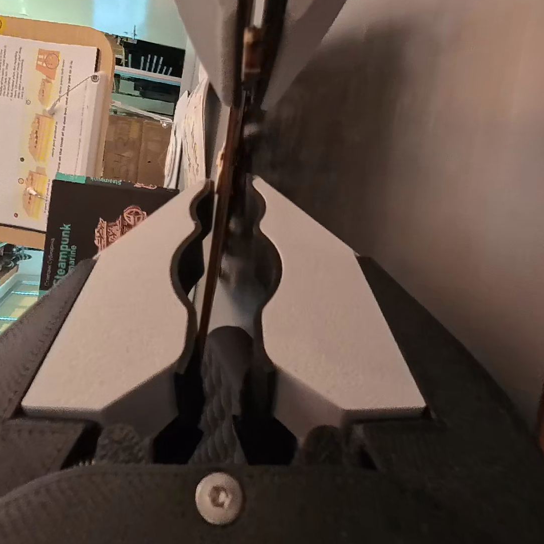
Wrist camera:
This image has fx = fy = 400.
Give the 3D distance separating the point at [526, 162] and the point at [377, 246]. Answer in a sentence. The distance from the point at [526, 162] to the point at [377, 246] is 0.053 m.
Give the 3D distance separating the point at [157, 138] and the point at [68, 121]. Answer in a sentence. The distance from the point at [157, 138] to the point at [68, 121] is 2.403 m.
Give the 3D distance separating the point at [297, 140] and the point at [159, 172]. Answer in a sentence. The distance from the point at [297, 140] to the point at [159, 172] is 2.850 m.
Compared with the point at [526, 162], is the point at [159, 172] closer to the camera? nope
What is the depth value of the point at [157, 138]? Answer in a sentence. The point at [157, 138] lies at roughly 2.764 m from the camera.
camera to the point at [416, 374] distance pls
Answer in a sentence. Seen from the camera, the point at [416, 374] lies at a depth of 0.075 m.
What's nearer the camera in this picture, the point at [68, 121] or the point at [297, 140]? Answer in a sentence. The point at [68, 121] and the point at [297, 140] differ in depth, and the closer of them is the point at [297, 140].
